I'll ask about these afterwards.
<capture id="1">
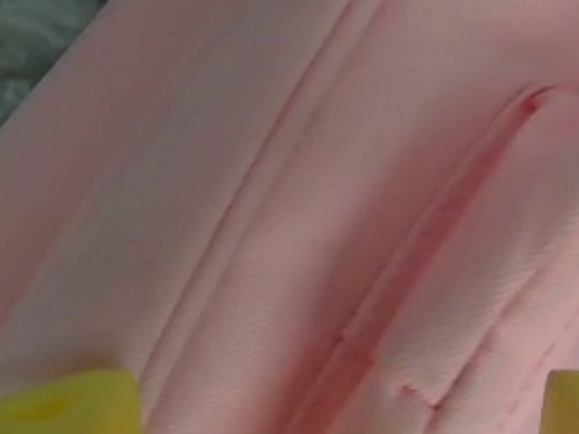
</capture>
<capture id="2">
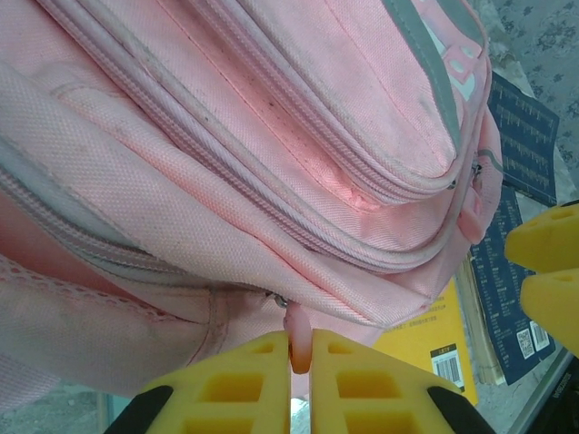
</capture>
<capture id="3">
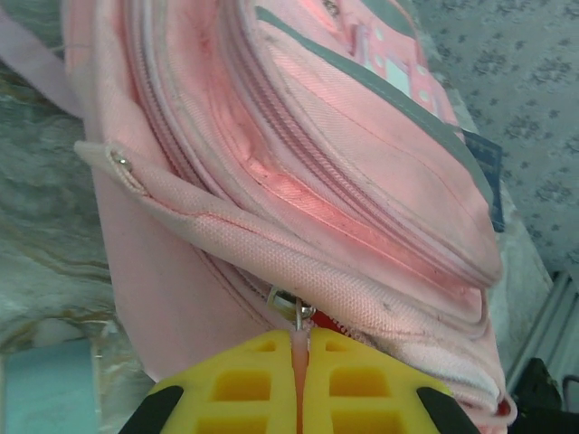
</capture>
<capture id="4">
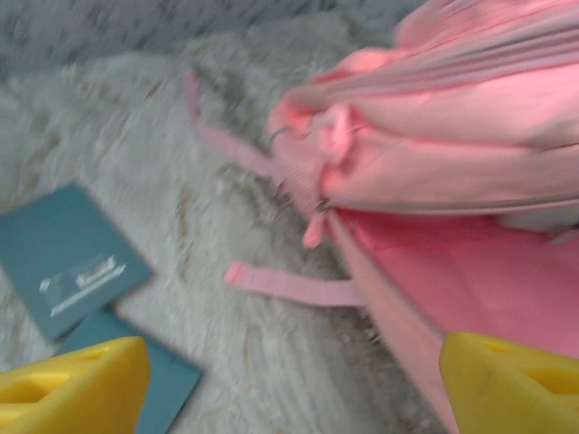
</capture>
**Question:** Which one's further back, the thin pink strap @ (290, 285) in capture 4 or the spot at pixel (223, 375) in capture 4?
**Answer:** thin pink strap @ (290, 285) in capture 4

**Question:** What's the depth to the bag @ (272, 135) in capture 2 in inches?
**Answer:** 4.6

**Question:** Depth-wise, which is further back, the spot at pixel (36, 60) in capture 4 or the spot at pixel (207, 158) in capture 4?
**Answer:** spot at pixel (36, 60) in capture 4

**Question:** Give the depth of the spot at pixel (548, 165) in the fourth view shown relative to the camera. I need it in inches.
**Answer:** 5.1

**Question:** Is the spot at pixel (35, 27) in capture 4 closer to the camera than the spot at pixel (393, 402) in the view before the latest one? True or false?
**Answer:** False

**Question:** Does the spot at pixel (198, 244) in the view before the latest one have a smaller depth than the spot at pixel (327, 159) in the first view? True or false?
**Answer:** True

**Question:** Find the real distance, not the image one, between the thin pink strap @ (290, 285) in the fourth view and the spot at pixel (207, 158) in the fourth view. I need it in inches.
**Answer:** 7.6

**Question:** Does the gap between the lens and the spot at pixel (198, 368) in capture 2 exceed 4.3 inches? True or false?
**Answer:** False

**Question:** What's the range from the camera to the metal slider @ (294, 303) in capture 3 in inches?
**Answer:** 3.8

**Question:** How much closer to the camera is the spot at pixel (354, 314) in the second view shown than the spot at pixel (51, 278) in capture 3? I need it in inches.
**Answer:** 3.4

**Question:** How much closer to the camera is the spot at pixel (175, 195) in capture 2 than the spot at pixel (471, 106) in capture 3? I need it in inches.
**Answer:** 20.3

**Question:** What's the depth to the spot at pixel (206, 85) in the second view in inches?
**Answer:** 4.1

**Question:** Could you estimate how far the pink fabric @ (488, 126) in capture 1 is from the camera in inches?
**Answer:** 5.1

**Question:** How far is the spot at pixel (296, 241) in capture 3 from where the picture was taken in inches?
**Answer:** 3.9

